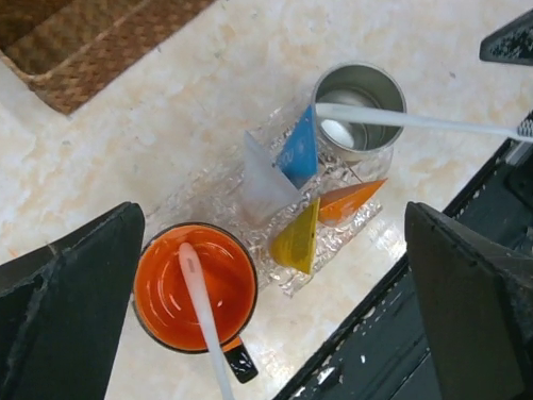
Side of the orange mug with respect to the end effector: left or right?
A: right
B: left
B
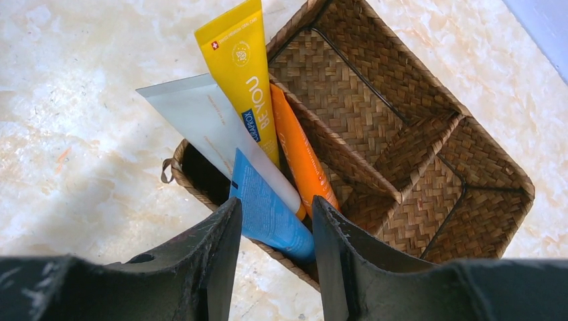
Side of the wicker basket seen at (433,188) with respect to the end effector: left or right?
A: left
B: right
B
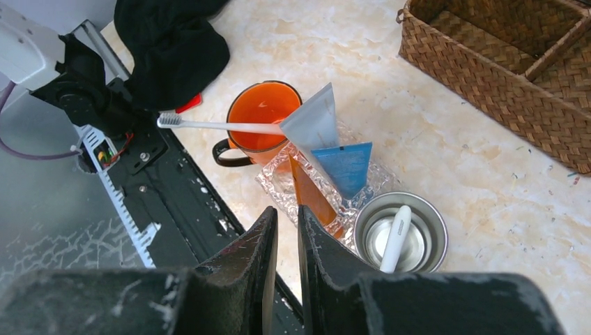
Side of the orange mug with respect to the end effector: left or right?
A: right
B: left
B
